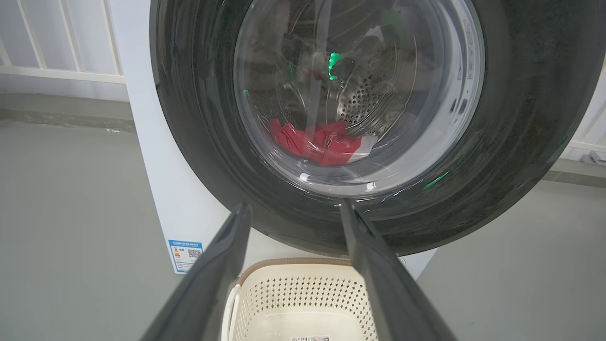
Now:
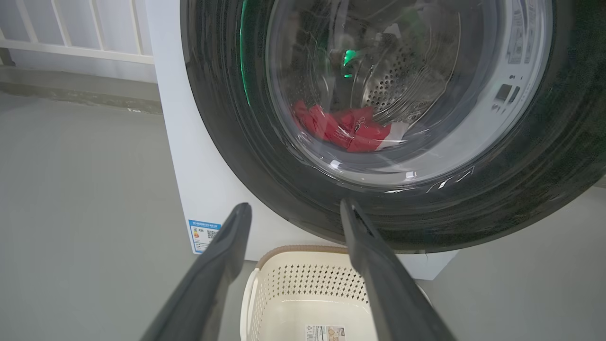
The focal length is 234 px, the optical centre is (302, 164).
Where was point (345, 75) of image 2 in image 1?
[316, 91]
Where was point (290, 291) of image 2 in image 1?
[275, 304]
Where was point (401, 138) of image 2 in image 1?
[370, 151]
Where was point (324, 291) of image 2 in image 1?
[308, 302]
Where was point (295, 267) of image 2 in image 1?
[277, 280]
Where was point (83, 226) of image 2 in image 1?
[60, 251]
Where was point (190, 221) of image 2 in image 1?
[170, 241]
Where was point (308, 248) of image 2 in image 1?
[290, 261]
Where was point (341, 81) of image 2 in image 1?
[310, 99]
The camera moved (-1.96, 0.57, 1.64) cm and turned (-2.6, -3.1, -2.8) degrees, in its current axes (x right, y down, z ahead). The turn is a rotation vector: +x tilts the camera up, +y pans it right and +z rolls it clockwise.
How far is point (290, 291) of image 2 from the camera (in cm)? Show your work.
In image 1: (275, 304)
Lens distortion: small
Without the rotation = (275, 304) rotated by (2.6, 3.1, 2.8) degrees = (282, 288)
Disparity in x = 282 - 290 = -8 px, too small to triangulate
Estimated depth ≈ 45.6 cm
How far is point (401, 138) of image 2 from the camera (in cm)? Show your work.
In image 1: (370, 151)
Lens distortion: small
Without the rotation = (370, 151) rotated by (2.6, 3.1, 2.8) degrees = (385, 144)
Disparity in x = 385 - 401 = -16 px
Pixels from centre = 385 - 302 = 83 px
Depth = (focal length * move right - pixels from centre * move ahead) / disparity = (234 * (-1.96) - 83 * 1.64) / (-16) = (-458.64 - 136.12) / (-16) = -594.76 / (-16) = 37.2 cm
